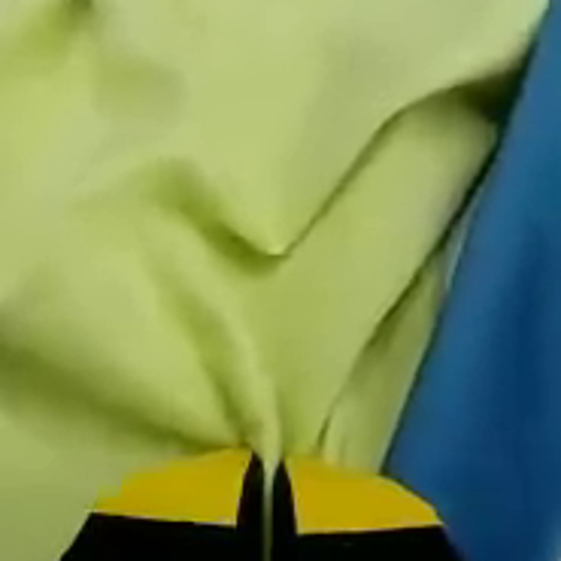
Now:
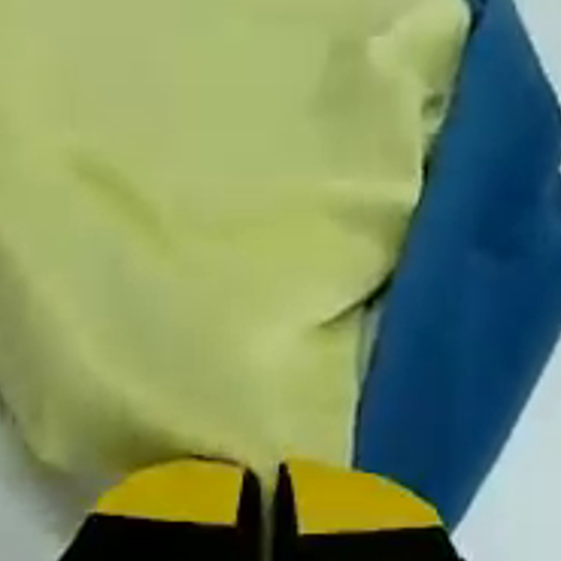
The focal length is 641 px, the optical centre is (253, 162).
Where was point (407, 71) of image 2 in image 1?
out of view
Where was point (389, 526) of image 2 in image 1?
on the gripper
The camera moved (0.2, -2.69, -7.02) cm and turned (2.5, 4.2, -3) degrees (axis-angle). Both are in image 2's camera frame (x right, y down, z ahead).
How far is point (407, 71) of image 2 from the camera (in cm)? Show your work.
Same point in image 1: out of view, so can't triangulate
Depth by eye ≈ 26.2 cm
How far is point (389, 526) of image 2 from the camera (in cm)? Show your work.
Same point in image 1: it moves with the camera, so can't triangulate
Depth by eye ≈ 7.9 cm
